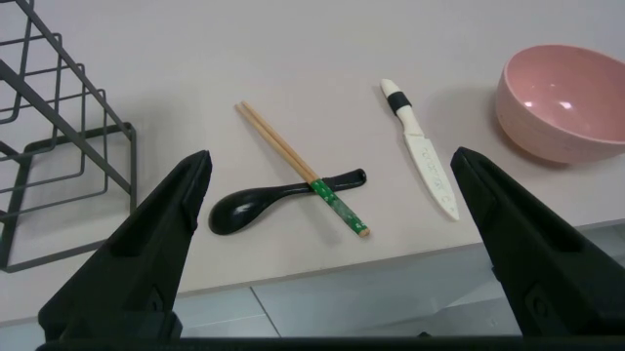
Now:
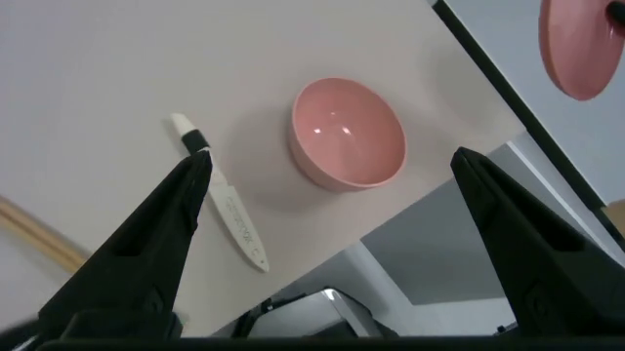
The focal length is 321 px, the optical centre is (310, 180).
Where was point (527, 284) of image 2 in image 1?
on the gripper
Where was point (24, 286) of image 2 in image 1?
hidden
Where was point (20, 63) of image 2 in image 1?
[206, 30]
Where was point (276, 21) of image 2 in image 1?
out of view
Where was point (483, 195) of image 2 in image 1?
on the gripper
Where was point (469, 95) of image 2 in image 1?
out of view
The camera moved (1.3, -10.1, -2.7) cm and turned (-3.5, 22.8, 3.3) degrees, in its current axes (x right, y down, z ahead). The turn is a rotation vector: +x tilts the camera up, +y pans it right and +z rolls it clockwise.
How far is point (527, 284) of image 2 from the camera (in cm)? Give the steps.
In image 1: it moves with the camera, so can't triangulate
Estimated depth ≈ 8.6 cm
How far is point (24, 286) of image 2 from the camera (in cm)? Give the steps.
In image 1: hidden, so can't triangulate
Estimated depth ≈ 29.6 cm
